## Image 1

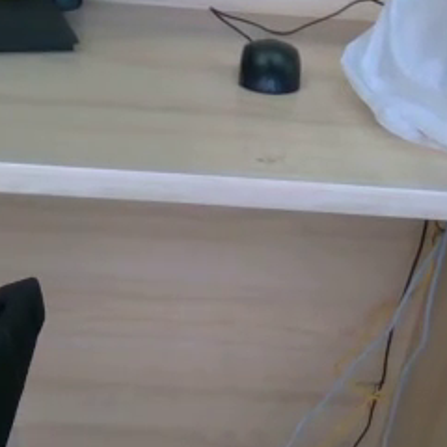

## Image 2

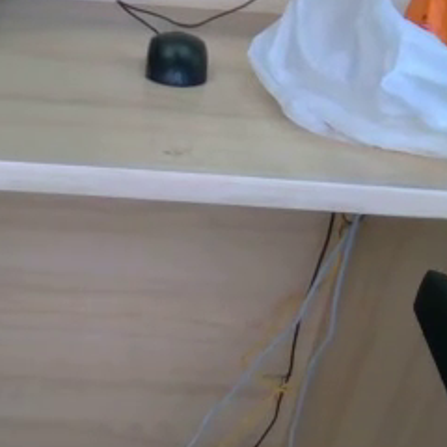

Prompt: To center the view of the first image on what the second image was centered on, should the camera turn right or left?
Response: Right.

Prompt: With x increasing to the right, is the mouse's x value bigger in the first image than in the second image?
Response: Yes.

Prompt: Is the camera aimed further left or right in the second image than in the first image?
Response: Right.

